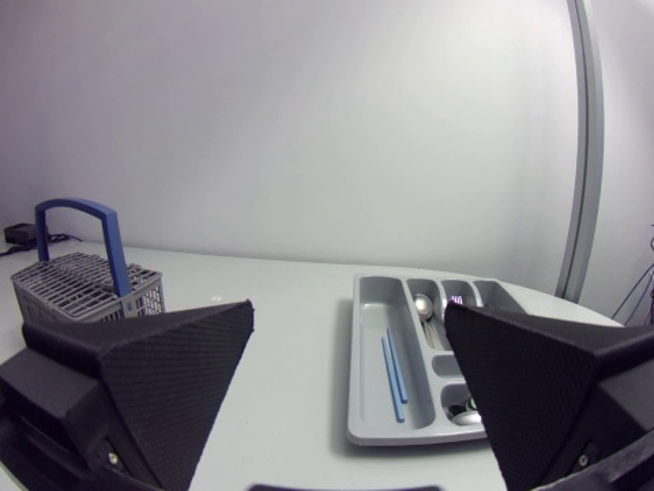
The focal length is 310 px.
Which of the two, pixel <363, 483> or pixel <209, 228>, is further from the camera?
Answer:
pixel <209, 228>
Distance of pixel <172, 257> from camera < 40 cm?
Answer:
No.
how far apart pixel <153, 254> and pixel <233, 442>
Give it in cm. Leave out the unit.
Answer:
70.5
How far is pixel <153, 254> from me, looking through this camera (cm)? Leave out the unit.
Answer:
79.8
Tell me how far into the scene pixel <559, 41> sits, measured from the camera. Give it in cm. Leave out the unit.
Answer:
60.0
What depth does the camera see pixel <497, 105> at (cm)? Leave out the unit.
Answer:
68.7
